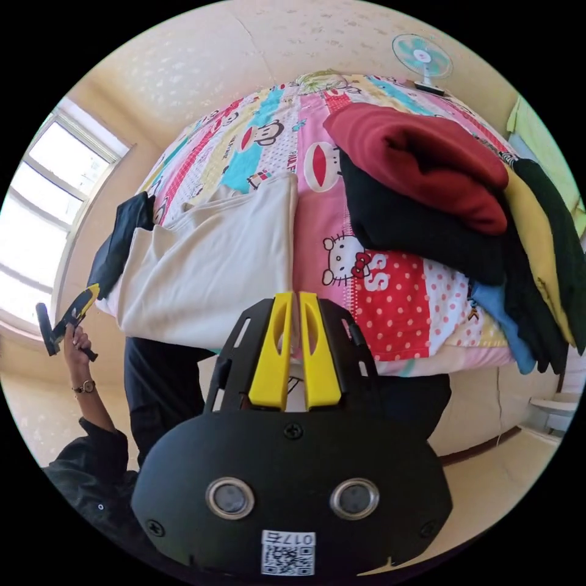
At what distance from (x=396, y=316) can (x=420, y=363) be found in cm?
8.7

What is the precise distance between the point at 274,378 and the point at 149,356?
512 millimetres

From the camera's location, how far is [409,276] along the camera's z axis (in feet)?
0.666

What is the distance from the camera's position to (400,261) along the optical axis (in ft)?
0.697

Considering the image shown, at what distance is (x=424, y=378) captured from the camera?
7.87 inches

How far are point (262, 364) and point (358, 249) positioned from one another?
21.7 centimetres

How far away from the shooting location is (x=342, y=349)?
77 millimetres

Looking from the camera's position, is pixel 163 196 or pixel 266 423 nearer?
pixel 266 423

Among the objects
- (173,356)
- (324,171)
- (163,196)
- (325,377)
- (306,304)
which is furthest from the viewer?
(163,196)

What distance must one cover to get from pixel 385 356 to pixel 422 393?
10.5 cm

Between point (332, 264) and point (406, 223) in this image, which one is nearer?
point (406, 223)

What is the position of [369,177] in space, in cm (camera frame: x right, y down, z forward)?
(10.7, -16.5, 18.7)

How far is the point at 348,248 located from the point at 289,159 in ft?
1.023

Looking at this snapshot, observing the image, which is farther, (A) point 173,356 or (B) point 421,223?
(A) point 173,356

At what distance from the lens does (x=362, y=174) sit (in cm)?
19.9

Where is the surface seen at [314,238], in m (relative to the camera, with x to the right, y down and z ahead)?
(0.035, -0.094, 0.260)

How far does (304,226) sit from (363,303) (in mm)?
159

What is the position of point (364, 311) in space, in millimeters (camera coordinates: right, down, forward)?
(92, 17, 207)

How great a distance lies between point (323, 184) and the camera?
0.291 m

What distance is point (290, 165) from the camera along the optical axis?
33.9 centimetres

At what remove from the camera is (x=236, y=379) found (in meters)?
0.064

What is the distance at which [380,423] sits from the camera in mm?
43

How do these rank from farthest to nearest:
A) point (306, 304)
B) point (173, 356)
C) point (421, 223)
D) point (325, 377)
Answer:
1. point (173, 356)
2. point (421, 223)
3. point (306, 304)
4. point (325, 377)
